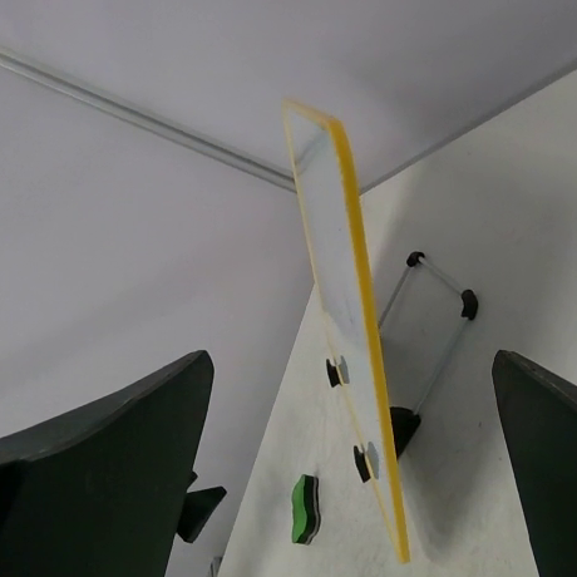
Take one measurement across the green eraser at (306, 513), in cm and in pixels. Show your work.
True span ≈ 7.2 cm
Opposite edges: (306, 476), (306, 543)
Apparent span = 543 - 476 = 67 px
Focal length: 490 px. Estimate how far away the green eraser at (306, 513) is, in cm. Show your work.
Distance = focal length * true span / apparent span = 490 * 7.2 / 67 = 52.7 cm
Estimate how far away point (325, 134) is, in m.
0.221
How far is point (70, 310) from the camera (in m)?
0.822
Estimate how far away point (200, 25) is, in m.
0.541
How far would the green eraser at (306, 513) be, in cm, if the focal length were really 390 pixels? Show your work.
Distance = focal length * true span / apparent span = 390 * 7.2 / 67 = 41.9 cm
